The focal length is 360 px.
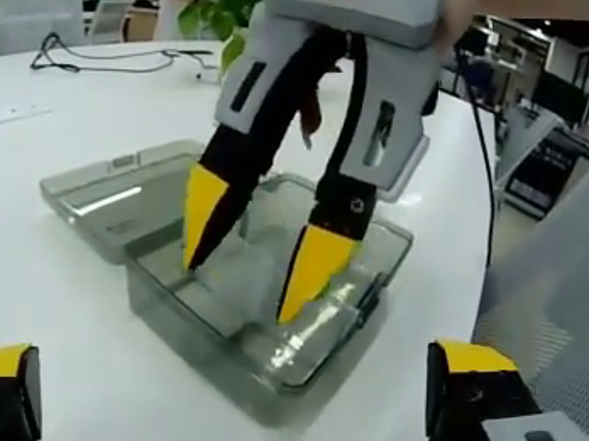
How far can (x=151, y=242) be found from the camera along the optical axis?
0.187 meters

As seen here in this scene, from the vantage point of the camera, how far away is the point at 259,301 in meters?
0.225

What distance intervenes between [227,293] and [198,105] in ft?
1.347

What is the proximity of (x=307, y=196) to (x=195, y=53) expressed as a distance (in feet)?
2.963

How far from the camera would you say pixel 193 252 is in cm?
16.1

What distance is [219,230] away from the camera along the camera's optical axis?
6.42 inches

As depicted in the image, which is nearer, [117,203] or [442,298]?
[117,203]

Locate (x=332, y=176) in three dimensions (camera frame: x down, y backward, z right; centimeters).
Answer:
(-1.7, -13.6, 1.5)

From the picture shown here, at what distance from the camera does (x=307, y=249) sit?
0.451 ft

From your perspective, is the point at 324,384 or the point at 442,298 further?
the point at 442,298

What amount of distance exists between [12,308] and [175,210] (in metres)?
0.130

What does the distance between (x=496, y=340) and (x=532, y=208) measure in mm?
3205

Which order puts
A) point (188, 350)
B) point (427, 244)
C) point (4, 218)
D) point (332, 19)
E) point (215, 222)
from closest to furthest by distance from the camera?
point (332, 19)
point (215, 222)
point (188, 350)
point (4, 218)
point (427, 244)

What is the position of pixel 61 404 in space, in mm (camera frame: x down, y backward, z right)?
(92, -127, -105)

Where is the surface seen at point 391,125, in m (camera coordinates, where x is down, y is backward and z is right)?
(-0.035, -0.130, 0.038)

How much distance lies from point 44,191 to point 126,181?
0.066m

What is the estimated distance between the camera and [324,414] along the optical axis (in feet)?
0.552

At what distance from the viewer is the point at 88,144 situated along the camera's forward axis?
0.348m

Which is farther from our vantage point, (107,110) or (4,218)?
(107,110)

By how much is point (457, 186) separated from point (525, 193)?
9.696 feet

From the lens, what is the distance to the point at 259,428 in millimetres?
153

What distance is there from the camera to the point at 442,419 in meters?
0.073

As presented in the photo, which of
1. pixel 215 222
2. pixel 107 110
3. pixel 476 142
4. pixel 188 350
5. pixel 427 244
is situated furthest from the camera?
pixel 476 142
